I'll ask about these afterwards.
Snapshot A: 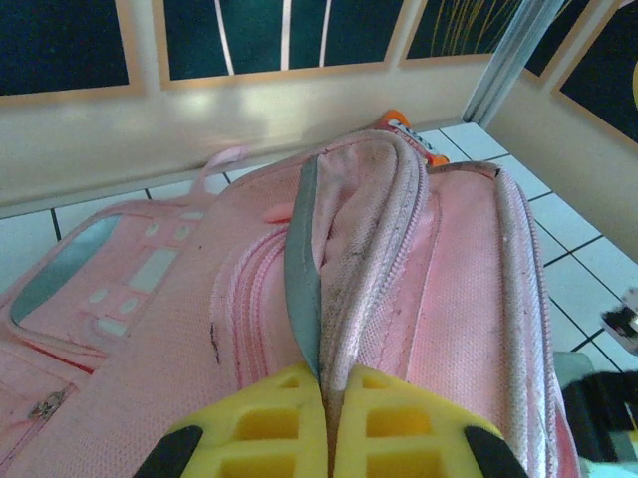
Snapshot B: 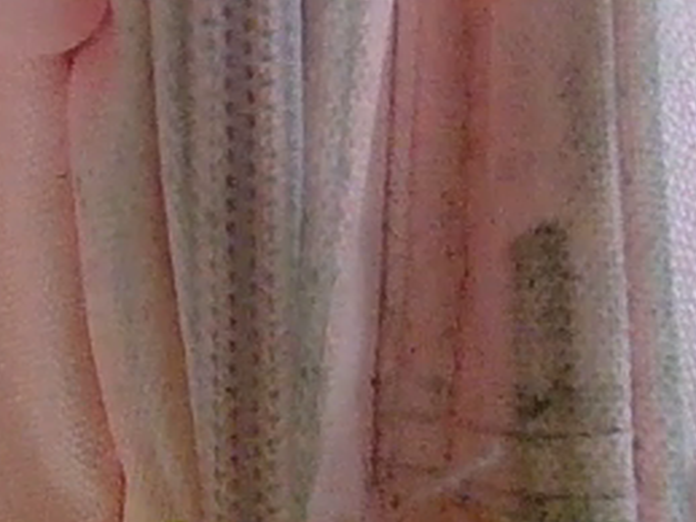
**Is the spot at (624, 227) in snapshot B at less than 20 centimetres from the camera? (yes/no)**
yes

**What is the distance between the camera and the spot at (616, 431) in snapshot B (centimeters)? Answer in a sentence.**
The camera is 9.5 centimetres from the spot at (616, 431) in snapshot B.

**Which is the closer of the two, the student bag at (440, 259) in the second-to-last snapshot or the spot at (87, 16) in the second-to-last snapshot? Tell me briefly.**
the student bag at (440, 259) in the second-to-last snapshot

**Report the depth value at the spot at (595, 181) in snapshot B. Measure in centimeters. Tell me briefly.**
About 9.9 centimetres from the camera.

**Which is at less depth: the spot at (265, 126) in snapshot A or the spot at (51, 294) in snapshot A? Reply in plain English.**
The spot at (51, 294) in snapshot A, by the look of it.

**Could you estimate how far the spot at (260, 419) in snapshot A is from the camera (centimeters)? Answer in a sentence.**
The spot at (260, 419) in snapshot A sits about 7.2 centimetres away.

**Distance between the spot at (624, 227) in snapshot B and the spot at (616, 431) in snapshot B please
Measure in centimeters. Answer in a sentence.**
The distance is about 1.8 centimetres.

